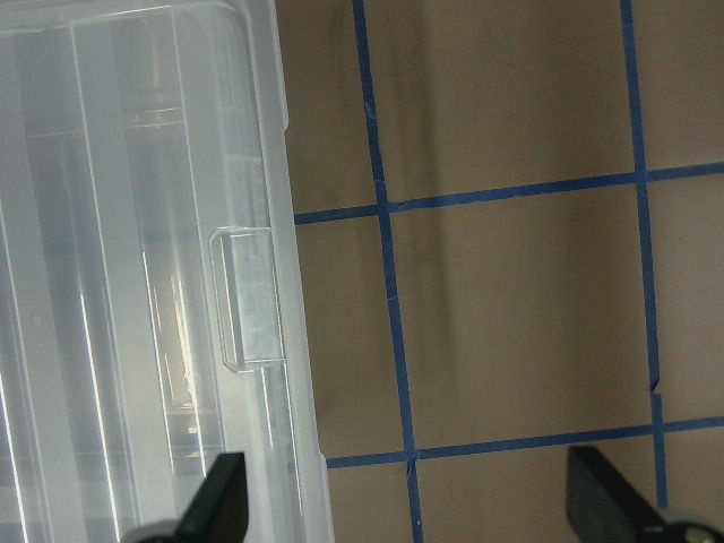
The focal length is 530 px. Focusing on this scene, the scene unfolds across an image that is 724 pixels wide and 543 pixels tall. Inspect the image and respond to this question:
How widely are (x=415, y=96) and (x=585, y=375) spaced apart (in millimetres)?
305

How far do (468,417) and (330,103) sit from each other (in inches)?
12.70

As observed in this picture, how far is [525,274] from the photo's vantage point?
491 mm

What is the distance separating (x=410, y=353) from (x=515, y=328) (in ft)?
0.33

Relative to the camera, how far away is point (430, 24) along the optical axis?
47.1 cm

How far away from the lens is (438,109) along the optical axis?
478mm

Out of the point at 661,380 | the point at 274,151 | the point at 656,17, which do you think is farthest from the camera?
the point at 661,380

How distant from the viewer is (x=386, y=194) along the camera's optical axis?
1.596 ft

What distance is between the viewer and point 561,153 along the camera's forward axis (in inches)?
18.86

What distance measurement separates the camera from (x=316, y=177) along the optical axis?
0.49 m

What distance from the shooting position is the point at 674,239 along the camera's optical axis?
483 mm

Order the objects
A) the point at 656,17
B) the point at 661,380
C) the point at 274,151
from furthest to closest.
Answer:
the point at 661,380
the point at 656,17
the point at 274,151

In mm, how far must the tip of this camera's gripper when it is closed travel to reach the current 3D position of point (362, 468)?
378

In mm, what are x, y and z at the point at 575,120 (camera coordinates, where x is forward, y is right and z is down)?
(476, 191, -137)

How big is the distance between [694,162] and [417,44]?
0.27 metres

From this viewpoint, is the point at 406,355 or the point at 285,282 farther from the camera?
the point at 406,355

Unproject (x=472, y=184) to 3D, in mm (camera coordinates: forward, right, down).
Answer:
(484, 99, -80)

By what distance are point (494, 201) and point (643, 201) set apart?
135mm

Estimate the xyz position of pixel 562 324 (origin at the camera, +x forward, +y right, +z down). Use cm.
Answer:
(49.4, 18.6, 4.9)

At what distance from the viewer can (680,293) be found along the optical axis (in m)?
0.49

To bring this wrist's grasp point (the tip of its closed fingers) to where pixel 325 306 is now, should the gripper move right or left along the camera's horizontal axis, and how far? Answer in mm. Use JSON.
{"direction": "left", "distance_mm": 49}

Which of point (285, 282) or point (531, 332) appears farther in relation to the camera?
point (531, 332)

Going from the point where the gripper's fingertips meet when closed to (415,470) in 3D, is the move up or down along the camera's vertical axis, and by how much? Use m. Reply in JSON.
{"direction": "down", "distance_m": 0.135}

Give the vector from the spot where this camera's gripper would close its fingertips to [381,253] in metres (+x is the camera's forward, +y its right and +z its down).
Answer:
(0.332, 0.005, -0.074)

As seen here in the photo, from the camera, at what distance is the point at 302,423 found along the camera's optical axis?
0.31m

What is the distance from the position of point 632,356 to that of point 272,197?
38.2 cm
